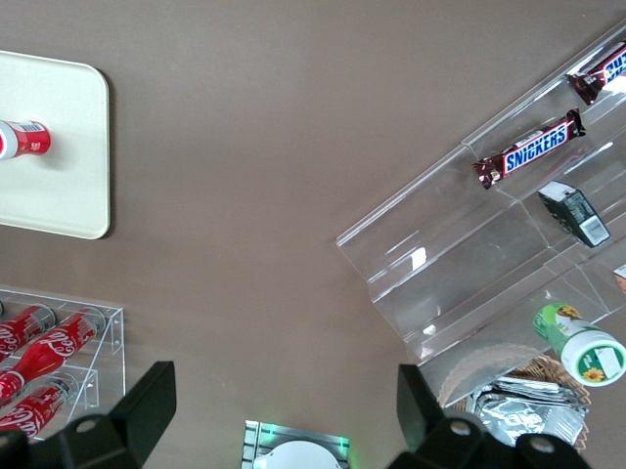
Q: Estimate, in the real 3D scene, the distance from pixel (416, 217) to pixel (120, 336). Use cm. Return JSON.
A: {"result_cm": 53.1}
Q: Distance of pixel (168, 34) from camera < 24 centimeters? Return JSON.
A: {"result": false}
Q: What's the distance to pixel (120, 336) from the camera position (cm)? Return JSON.
A: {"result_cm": 66.8}
Q: how far between pixel (563, 211) and pixel (196, 431)
Use cm. Return JSON.
A: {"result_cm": 70.3}
Q: How far does pixel (503, 360) lie from the point of view of this shot (cm)? Return JSON.
A: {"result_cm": 55.1}
Q: Please determine how far apart pixel (168, 34) and pixel (503, 360) are. Use cm. Return JSON.
A: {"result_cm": 64.0}
Q: which one closer to camera, pixel (563, 211) or pixel (196, 431)? Return JSON.
A: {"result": "pixel (563, 211)"}
